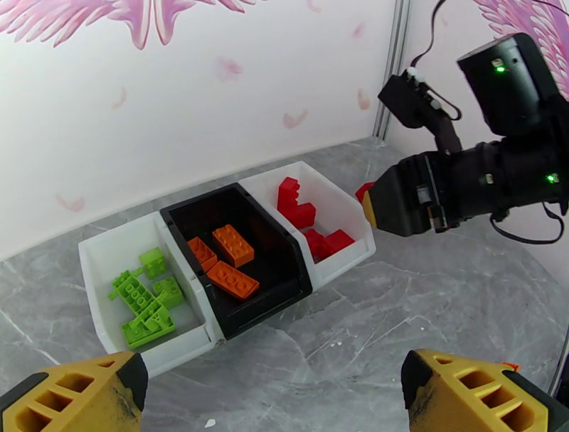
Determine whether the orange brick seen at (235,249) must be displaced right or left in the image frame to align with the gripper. right
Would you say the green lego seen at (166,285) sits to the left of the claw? yes
